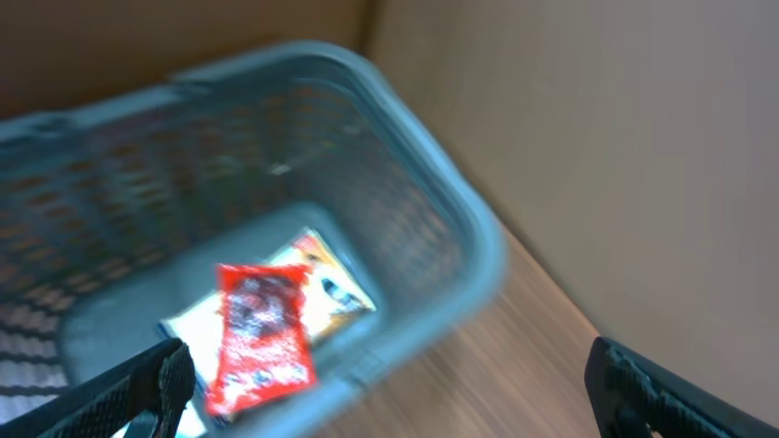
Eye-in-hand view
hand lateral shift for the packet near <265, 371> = Left by 13.4 centimetres.
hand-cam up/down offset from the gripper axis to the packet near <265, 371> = Down by 26.4 centimetres.
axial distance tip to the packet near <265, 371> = 23.9 centimetres.
